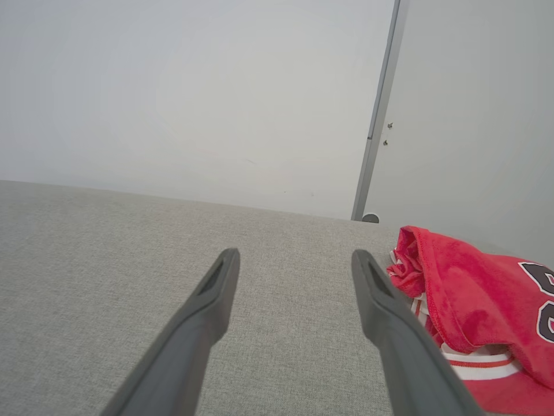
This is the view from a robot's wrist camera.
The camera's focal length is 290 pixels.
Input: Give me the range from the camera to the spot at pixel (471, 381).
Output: 19.9 cm.
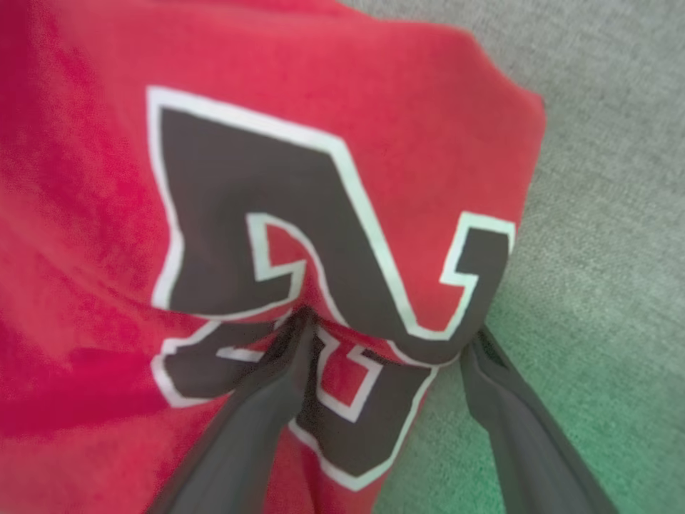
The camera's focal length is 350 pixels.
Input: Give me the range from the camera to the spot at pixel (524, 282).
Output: 8.3 cm.
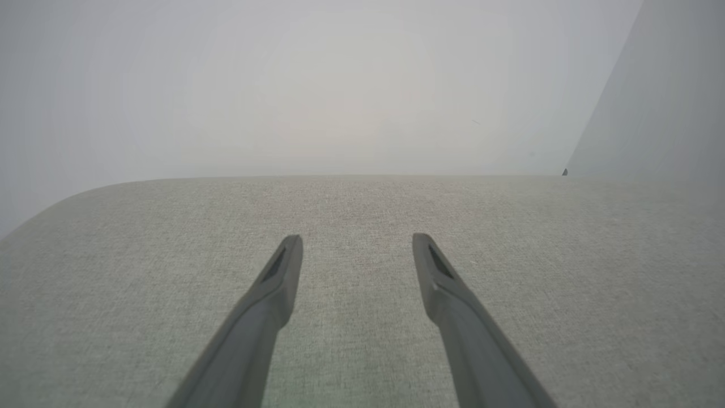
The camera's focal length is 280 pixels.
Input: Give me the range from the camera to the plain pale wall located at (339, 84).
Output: 48.0 cm.
